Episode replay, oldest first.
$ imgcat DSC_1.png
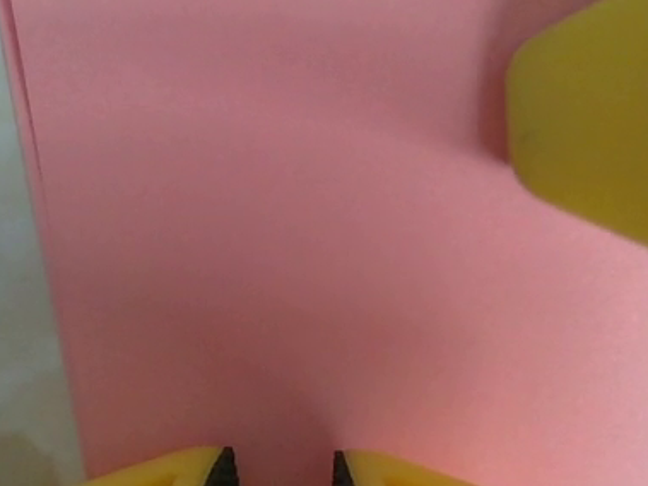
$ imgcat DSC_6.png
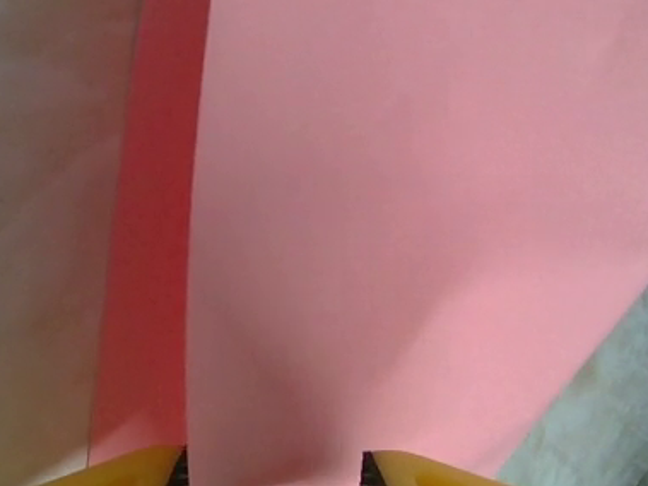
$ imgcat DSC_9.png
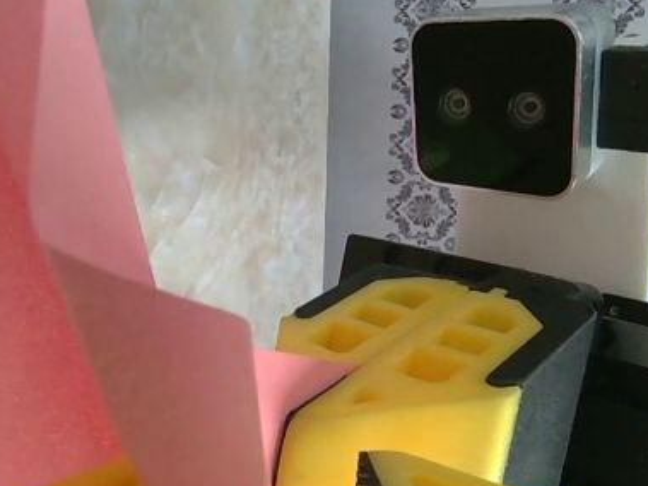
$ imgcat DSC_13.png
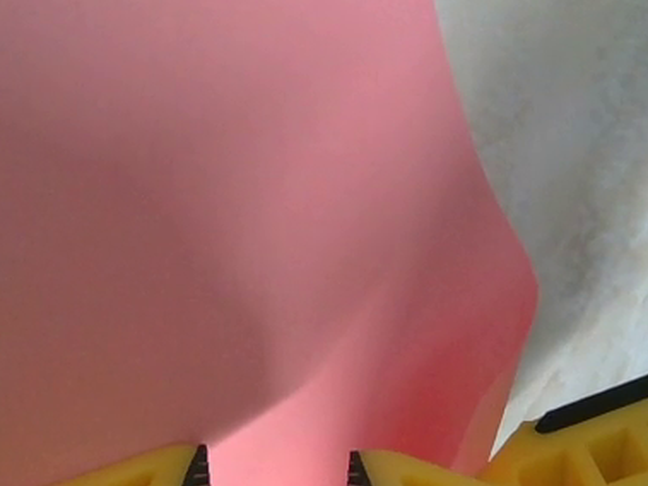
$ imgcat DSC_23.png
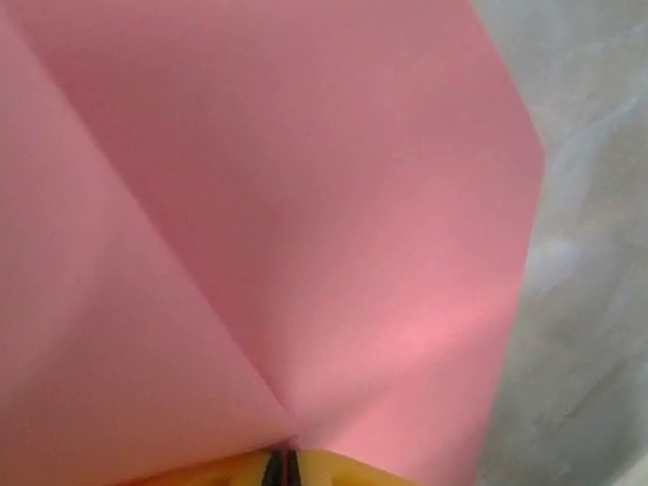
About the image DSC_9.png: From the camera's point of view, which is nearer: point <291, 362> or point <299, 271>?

Point <291, 362>

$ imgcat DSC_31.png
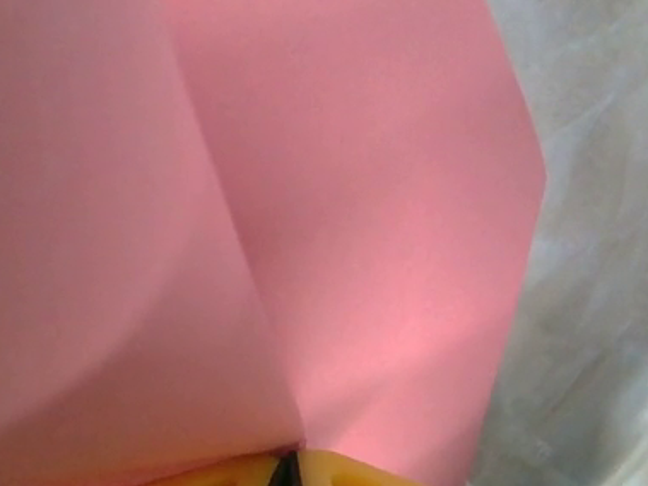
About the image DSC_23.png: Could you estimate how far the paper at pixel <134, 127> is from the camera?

0.062 metres

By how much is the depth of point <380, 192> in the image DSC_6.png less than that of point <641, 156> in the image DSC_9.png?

0.058 metres

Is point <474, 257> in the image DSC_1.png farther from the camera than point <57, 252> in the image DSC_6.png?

Yep

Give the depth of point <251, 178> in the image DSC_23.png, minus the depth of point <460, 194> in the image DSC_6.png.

-0.039 metres

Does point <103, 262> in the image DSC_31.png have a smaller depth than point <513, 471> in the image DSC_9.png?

Yep

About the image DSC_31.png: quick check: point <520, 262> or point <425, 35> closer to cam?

Point <425, 35>

